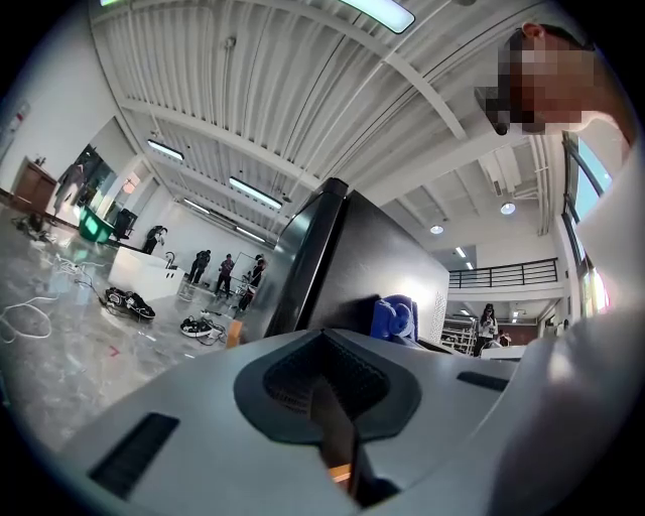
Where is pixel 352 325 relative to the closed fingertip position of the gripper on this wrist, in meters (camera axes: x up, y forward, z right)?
(-0.036, 0.072, 0.032)

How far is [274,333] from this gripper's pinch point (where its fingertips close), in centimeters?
7.5

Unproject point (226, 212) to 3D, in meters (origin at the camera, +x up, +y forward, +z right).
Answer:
(1.453, 4.577, -3.177)

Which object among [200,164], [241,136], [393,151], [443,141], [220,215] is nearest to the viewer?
[443,141]

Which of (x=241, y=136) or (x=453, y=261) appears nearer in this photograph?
(x=241, y=136)

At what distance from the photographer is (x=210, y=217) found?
4487mm

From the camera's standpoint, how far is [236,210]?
4.521 m

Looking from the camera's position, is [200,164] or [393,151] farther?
[200,164]

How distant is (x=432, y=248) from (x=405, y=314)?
6970mm

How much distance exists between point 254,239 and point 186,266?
2.528m

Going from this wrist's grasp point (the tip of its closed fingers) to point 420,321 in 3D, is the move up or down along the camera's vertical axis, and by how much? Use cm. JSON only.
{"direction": "down", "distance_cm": 7.6}

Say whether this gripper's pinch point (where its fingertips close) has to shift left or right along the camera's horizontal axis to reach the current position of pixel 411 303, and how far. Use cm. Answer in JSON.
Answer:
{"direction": "right", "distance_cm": 11.5}

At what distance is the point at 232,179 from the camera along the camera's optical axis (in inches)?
101.80

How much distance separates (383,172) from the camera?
1.907 m

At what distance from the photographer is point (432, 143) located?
1238 mm

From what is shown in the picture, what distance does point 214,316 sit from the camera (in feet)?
8.649

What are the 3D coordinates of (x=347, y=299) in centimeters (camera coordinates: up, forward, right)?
(-5.6, 18.4, 3.3)

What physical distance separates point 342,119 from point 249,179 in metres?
2.438

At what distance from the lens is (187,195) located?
13.182 feet

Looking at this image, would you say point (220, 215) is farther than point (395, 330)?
Yes

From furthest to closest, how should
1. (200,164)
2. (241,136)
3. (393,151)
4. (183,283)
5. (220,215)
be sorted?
(220,215)
(183,283)
(200,164)
(241,136)
(393,151)

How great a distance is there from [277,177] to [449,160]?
2726mm

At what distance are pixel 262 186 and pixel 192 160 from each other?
2074 mm

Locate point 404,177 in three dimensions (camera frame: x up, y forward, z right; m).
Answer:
(0.946, 1.612, 1.028)

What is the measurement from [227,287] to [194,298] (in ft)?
5.158

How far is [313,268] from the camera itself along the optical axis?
0.174 m

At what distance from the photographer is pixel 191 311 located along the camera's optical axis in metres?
2.299
